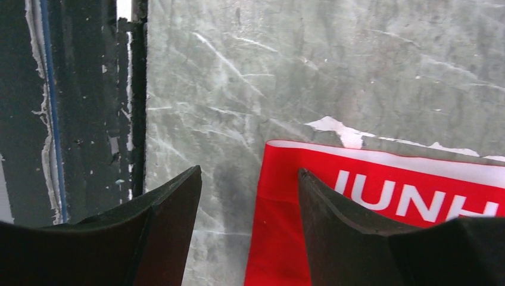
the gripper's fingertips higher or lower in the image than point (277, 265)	higher
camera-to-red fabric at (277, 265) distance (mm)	172
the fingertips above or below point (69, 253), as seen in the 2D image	above
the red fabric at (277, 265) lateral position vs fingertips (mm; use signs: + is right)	20
